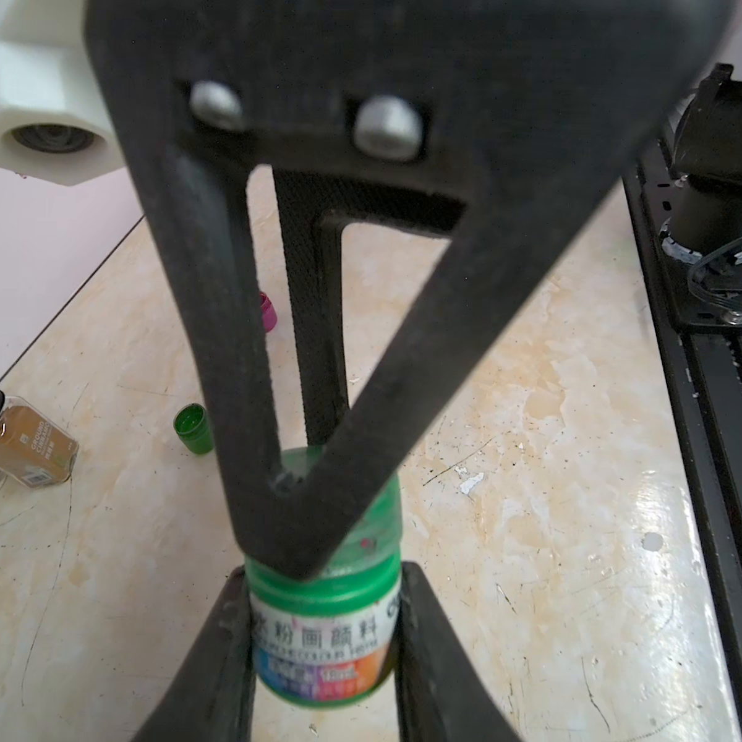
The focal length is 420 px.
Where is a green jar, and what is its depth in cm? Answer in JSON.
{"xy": [324, 624], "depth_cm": 7.4}
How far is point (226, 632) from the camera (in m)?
0.073
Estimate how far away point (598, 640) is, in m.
0.236
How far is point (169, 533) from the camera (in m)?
0.341
